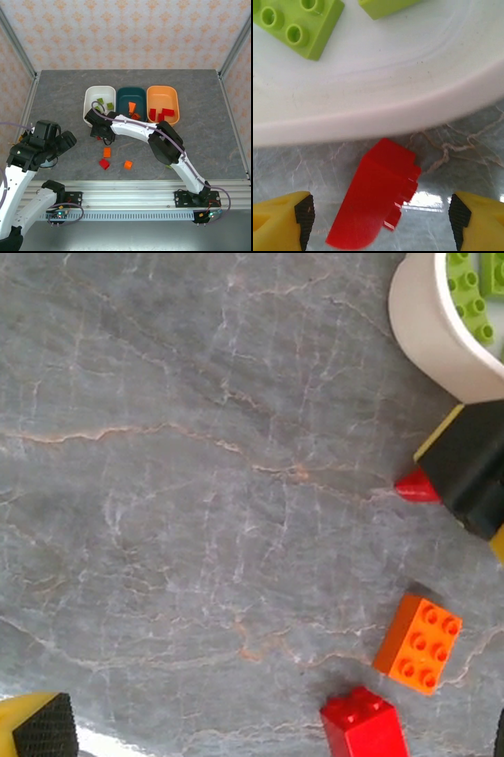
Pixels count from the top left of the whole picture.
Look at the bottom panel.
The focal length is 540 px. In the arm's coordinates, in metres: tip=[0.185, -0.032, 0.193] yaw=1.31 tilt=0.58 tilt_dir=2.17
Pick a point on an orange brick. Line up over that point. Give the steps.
Orange brick: at (419, 642)
Where the gripper would land: (140, 584)
Offset right in the image: about 0.148 m
Offset up in the image: about -0.040 m
Image right, in the arm's axes = (cos(yaw), sin(yaw)) = (cos(1.31), sin(1.31)) = (0.258, 0.966)
Image up, in the arm's axes = (-sin(yaw), cos(yaw)) = (-0.966, 0.258)
Move = offset right * image right + offset up * image up = 0.148 * (0.258, 0.966) + (-0.040) * (-0.966, 0.258) = (0.077, 0.133) m
Goal = tip + move = (0.185, -0.032) + (0.077, 0.133) = (0.262, 0.101) m
Distance to move = sqrt(0.077^2 + 0.133^2) = 0.154 m
Lined up to begin with (within 0.02 m)? 0.154 >= 0.02, so no
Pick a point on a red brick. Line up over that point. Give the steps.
Red brick: at (366, 737)
Where the gripper would land: (140, 584)
Offset right in the image: about 0.107 m
Offset up in the image: about -0.084 m
Image right, in the arm's axes = (cos(yaw), sin(yaw)) = (cos(1.31), sin(1.31)) = (0.258, 0.966)
Image up, in the arm's axes = (-sin(yaw), cos(yaw)) = (-0.966, 0.258)
Move = offset right * image right + offset up * image up = 0.107 * (0.258, 0.966) + (-0.084) * (-0.966, 0.258) = (0.109, 0.082) m
Goal = tip + move = (0.185, -0.032) + (0.109, 0.082) = (0.294, 0.050) m
Distance to move = sqrt(0.109^2 + 0.082^2) = 0.136 m
Lined up to begin with (within 0.02 m)? 0.136 >= 0.02, so no
